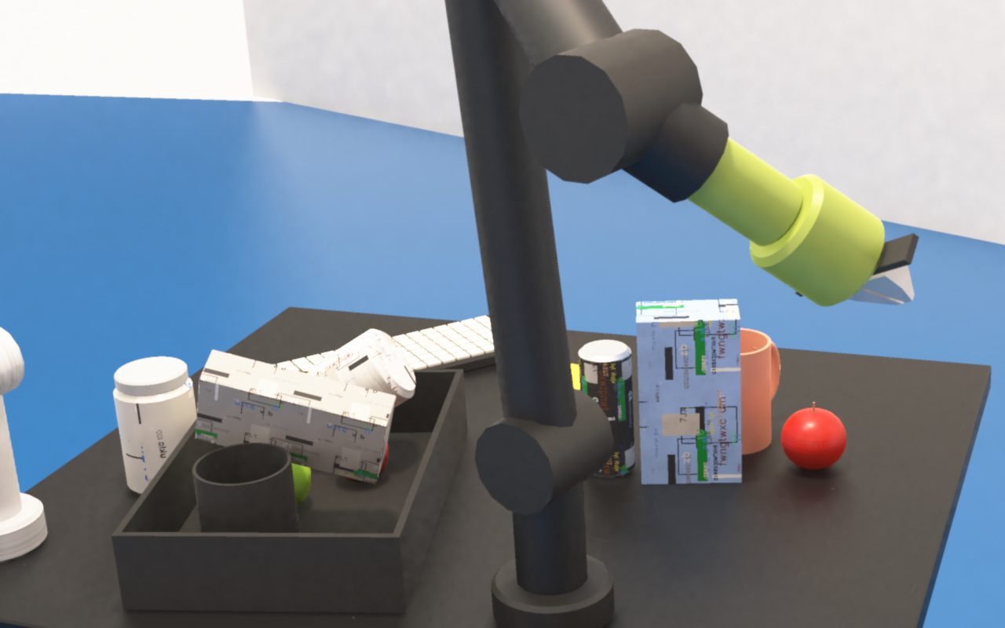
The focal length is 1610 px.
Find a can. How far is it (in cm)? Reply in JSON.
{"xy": [612, 396], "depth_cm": 161.1}
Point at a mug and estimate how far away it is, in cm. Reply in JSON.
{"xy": [248, 499], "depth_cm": 146.3}
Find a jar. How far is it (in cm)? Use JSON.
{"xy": [151, 414], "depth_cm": 163.0}
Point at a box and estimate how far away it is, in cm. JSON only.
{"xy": [294, 415], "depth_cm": 150.7}
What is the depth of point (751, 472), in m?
1.640
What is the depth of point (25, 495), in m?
1.610
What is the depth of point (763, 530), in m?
1.524
